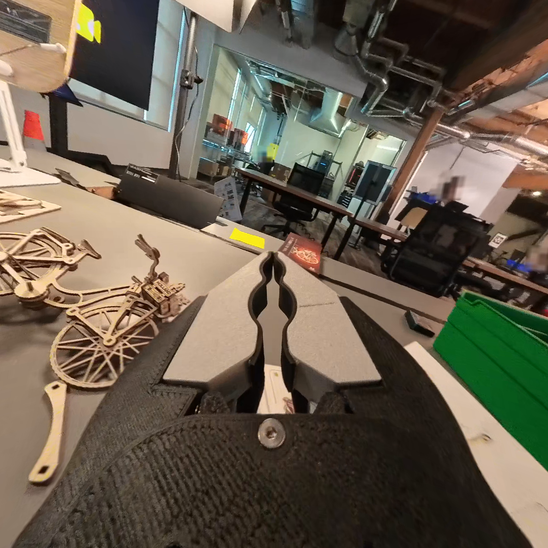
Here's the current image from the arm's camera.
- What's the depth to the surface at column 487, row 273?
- 2.18 m
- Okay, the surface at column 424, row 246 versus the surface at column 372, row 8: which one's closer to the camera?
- the surface at column 424, row 246
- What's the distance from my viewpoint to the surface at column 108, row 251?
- 0.30 m
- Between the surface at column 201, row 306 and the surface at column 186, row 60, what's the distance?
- 0.78 m
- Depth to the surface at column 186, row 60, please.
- 0.59 m
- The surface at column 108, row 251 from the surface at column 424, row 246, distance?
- 2.09 m
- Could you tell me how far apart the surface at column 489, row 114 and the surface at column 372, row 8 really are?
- 2.30 m
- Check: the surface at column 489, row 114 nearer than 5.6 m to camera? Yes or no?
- yes
